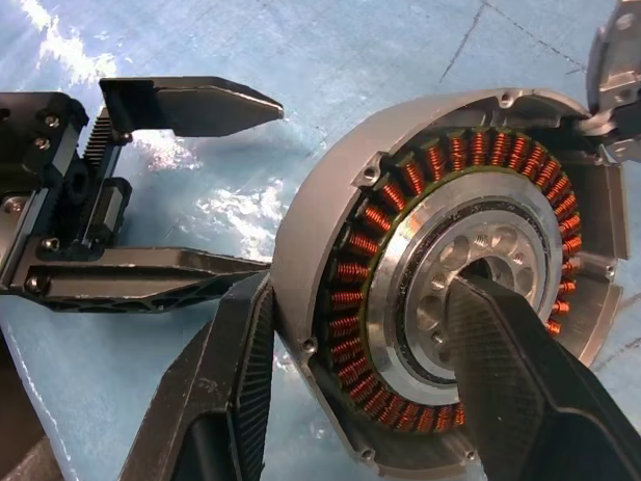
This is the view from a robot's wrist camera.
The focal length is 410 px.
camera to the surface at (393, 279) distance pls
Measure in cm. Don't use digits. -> nine centimetres
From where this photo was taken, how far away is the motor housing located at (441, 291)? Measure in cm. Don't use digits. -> nine centimetres
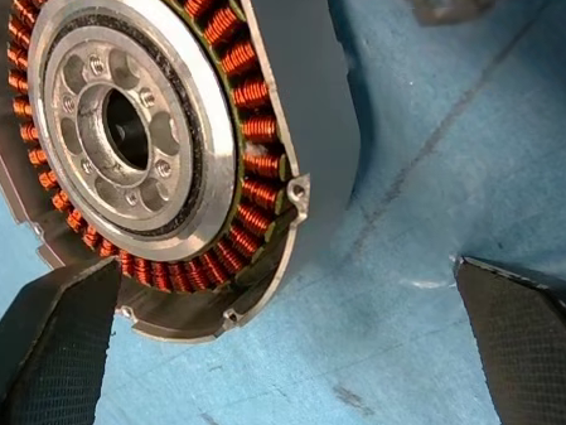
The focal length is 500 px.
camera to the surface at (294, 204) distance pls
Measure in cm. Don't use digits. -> ten centimetres
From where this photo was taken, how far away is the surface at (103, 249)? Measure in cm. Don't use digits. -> thirteen centimetres
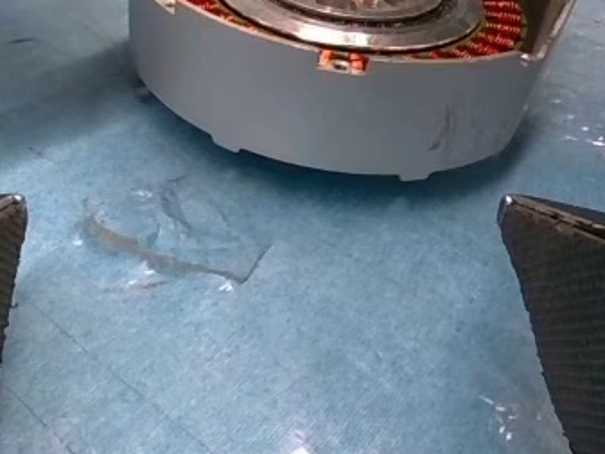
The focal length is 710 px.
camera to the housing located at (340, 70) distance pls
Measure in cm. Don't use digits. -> twelve centimetres
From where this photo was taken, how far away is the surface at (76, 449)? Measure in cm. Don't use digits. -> nine centimetres
